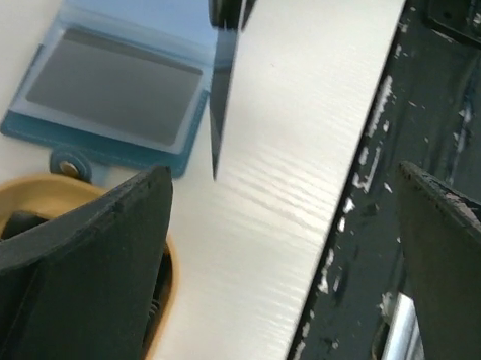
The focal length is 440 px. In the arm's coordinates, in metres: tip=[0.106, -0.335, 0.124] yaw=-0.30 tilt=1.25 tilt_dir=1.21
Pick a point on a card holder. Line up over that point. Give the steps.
Card holder: pixel (111, 96)
Going straight down, the gripper lands at: (248, 220)
Offset right in the picture ~ -0.082 m
Offset up in the picture ~ 0.066 m
Picture right, in the arm's axes = (cos(yaw), sin(yaw)) = (cos(-0.30), sin(-0.30)) = (0.955, -0.296)
Picture up, in the arm's axes = (-sin(yaw), cos(yaw)) = (0.296, 0.955)
Move = offset right * picture right + offset up * picture up = -0.082 * (0.955, -0.296) + 0.066 * (0.296, 0.955) = (-0.059, 0.087) m
Target = tip + move = (0.106, -0.335) + (-0.059, 0.087) = (0.047, -0.248) m
Length of the move = sqrt((-0.059)**2 + 0.087**2) = 0.105 m
Lined up before moving (within 0.02 m)? 0.105 >= 0.02, so no
